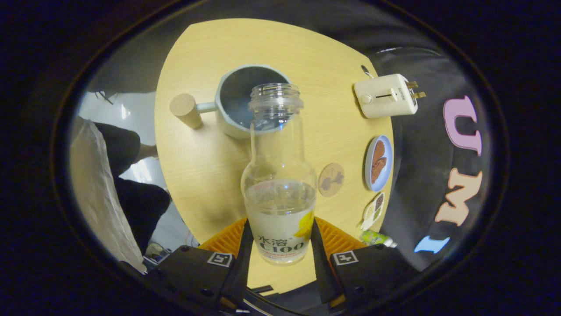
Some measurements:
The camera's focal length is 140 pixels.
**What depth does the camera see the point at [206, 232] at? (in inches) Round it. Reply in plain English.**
The range from the camera to the point at [206, 232] is 9 in.

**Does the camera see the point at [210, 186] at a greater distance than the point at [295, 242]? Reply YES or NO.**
YES

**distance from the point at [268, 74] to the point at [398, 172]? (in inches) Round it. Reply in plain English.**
The direct distance between the point at [268, 74] and the point at [398, 172] works out to 35 in.

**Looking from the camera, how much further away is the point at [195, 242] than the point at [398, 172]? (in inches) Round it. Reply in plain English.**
The additional distance from the camera to the point at [195, 242], beyond the point at [398, 172], is 12 in.

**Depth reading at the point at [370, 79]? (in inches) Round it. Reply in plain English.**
The distance between the lens and the point at [370, 79] is 12 in.

